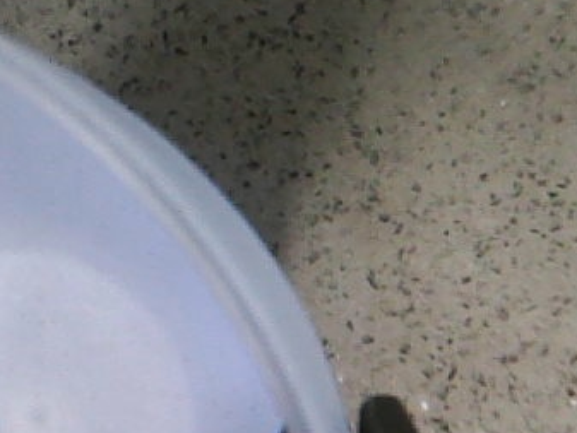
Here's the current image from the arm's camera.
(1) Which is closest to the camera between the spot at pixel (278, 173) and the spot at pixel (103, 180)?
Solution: Comparing the spot at pixel (278, 173) with the spot at pixel (103, 180), the nearer to the camera is the spot at pixel (103, 180).
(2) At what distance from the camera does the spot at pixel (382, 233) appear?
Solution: The camera sees the spot at pixel (382, 233) at a depth of 198 mm.
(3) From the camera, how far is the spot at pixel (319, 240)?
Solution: Looking through the camera, the spot at pixel (319, 240) is about 199 mm away.
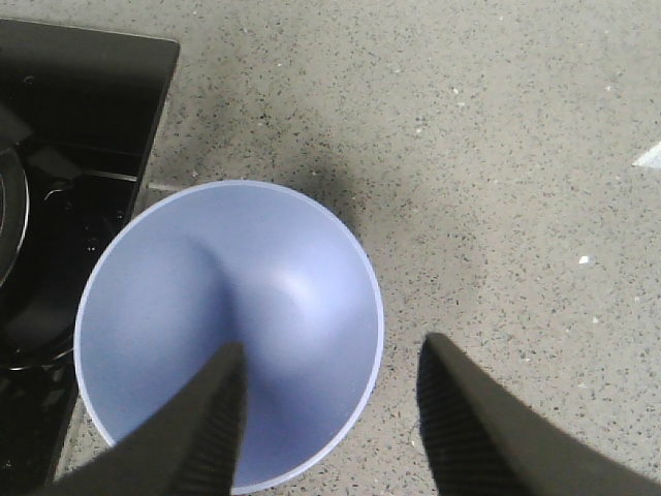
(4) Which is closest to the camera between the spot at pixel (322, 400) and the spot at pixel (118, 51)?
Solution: Comparing the spot at pixel (322, 400) with the spot at pixel (118, 51), the nearer to the camera is the spot at pixel (322, 400).
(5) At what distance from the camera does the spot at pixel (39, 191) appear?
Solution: The camera sees the spot at pixel (39, 191) at a depth of 341 mm.
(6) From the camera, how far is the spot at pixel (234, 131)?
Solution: Looking through the camera, the spot at pixel (234, 131) is about 355 mm away.
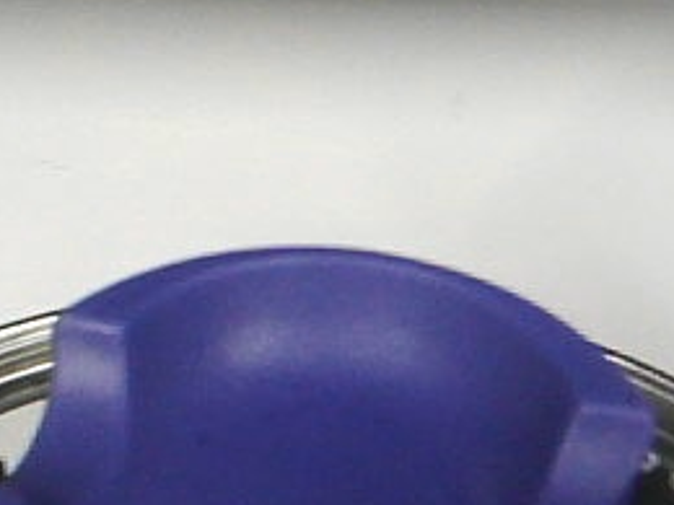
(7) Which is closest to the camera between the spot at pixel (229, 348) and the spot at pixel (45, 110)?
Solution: Comparing the spot at pixel (229, 348) with the spot at pixel (45, 110), the nearer to the camera is the spot at pixel (229, 348).
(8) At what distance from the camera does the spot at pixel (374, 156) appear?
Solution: The camera sees the spot at pixel (374, 156) at a depth of 414 mm.
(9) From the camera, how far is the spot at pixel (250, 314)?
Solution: Looking through the camera, the spot at pixel (250, 314) is about 128 mm away.
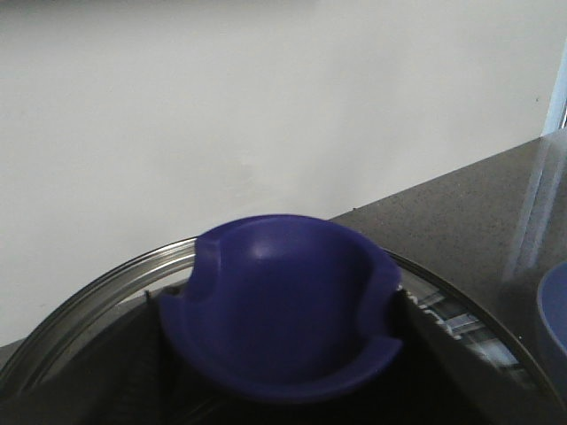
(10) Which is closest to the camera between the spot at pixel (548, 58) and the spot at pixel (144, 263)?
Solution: Comparing the spot at pixel (548, 58) with the spot at pixel (144, 263), the nearer to the camera is the spot at pixel (144, 263).
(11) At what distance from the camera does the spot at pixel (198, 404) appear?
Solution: The camera sees the spot at pixel (198, 404) at a depth of 122 mm.
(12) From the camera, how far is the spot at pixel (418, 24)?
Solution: Looking through the camera, the spot at pixel (418, 24) is about 456 mm away.
